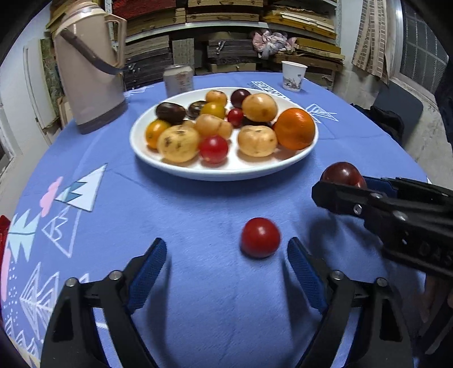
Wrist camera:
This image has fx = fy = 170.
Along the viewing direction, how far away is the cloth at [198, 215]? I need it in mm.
The depth is 158mm.
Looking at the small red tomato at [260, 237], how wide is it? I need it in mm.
It measures about 29mm.
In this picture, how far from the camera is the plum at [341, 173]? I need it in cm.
Depth: 10.1cm.
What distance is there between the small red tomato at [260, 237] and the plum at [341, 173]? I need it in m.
About 0.073m apart.
